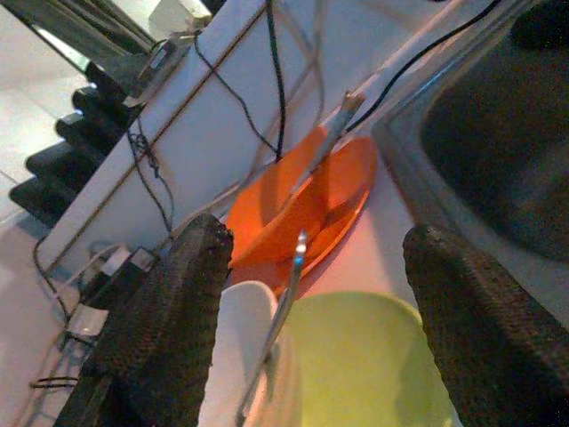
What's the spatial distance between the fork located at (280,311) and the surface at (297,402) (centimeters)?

4.7

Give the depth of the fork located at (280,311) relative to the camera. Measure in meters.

0.200

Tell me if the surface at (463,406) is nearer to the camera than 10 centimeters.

yes

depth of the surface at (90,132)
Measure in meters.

0.641

